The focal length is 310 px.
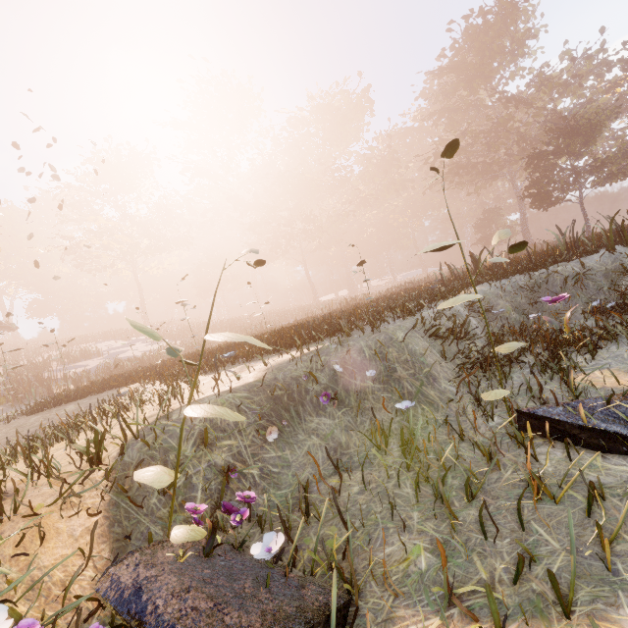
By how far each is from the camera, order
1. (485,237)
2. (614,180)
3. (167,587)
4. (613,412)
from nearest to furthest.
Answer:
(167,587) → (613,412) → (614,180) → (485,237)

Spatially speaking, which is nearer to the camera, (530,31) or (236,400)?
(236,400)

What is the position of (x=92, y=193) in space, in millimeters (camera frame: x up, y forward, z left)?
(16401, 42844, 30191)

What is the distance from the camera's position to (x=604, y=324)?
4.64m

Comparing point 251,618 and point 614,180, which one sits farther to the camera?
point 614,180

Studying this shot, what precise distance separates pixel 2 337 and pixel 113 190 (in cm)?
6212

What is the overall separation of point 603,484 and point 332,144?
58.0 metres

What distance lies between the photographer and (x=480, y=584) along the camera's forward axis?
1.68m

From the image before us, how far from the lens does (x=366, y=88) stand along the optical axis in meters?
50.7

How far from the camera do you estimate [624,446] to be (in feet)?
7.52

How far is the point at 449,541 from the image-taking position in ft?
6.58

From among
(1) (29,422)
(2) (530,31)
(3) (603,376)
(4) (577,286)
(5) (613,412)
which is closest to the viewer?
(5) (613,412)

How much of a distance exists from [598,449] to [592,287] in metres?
6.08

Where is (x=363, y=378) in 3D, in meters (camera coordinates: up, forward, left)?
(-0.87, 4.24, -0.67)

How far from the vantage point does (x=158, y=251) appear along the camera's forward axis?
4553 cm

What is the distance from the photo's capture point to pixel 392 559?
1993mm

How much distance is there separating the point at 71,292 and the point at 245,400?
80433mm

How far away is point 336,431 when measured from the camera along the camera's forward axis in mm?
3811

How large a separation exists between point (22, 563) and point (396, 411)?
333 centimetres

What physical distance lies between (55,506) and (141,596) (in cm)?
154

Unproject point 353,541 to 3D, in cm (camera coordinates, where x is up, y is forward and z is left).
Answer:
(-162, 224, -28)

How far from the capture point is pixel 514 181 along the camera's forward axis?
3797 centimetres

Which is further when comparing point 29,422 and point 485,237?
point 485,237
